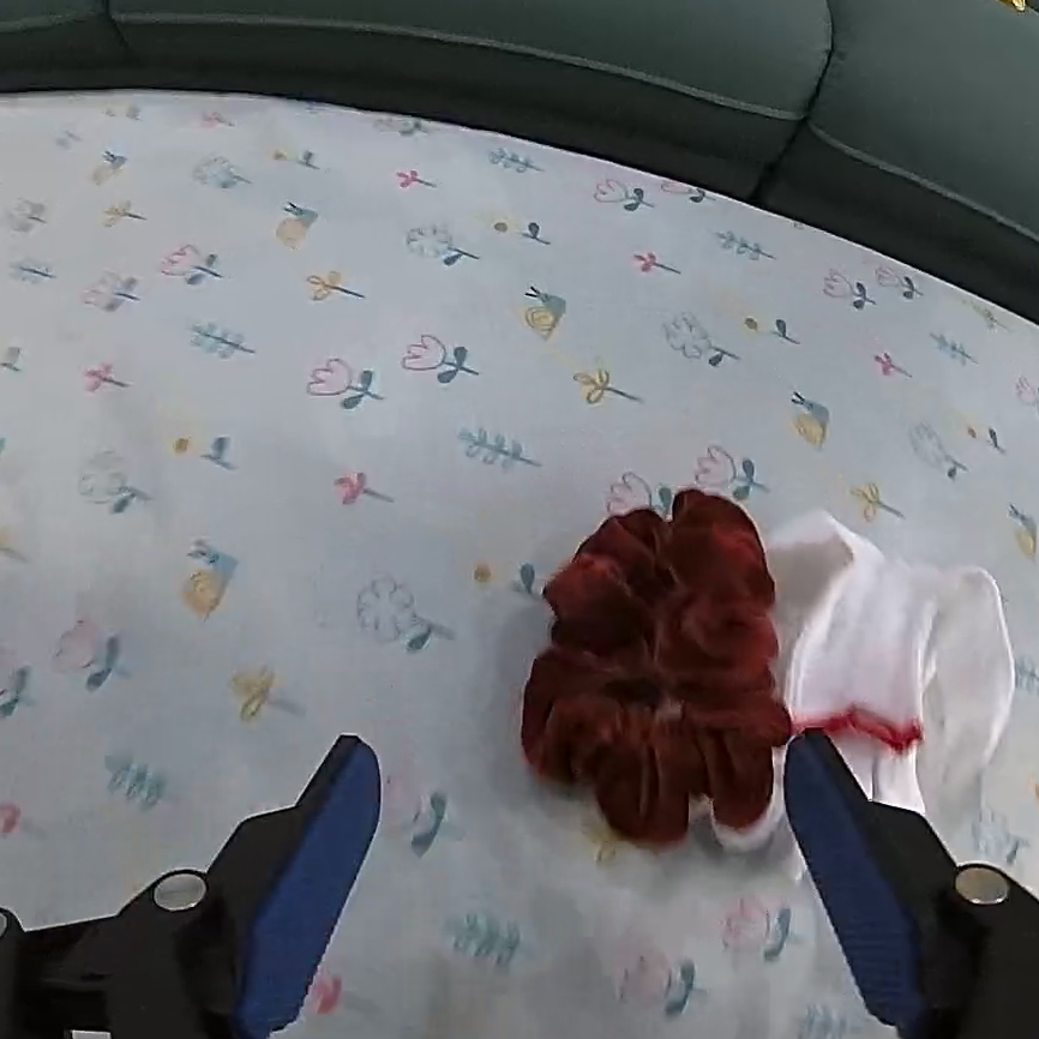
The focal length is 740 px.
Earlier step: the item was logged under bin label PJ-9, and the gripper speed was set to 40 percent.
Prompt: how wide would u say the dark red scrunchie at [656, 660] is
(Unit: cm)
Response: ~6.0 centimeters

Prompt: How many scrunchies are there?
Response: There is one scrunchie.

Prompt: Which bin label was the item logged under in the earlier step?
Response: Bin label PJ-9

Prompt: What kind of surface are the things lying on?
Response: A pale cloth with a flower print

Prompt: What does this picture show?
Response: A gripper with blue-padded jaws is poised over a dark red scrunchie and a white cloth item with red trim, lying on a pale patterned cloth.

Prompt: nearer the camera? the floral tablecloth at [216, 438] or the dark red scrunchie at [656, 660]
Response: the dark red scrunchie

